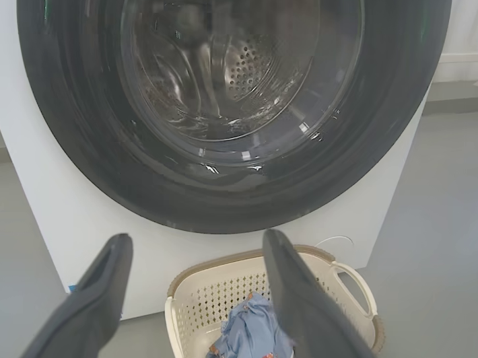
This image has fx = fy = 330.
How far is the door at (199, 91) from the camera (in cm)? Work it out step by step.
Physical span ≈ 46.0 cm
Endpoints: (33, 91), (425, 91)
Apparent span = 425 − 33 = 392 px
Depth = focal length × physical span ÷ apparent span = 330 × 46.0 ÷ 392 = 38.7 cm
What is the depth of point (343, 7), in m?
0.395
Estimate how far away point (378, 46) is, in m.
0.400
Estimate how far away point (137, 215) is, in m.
0.440
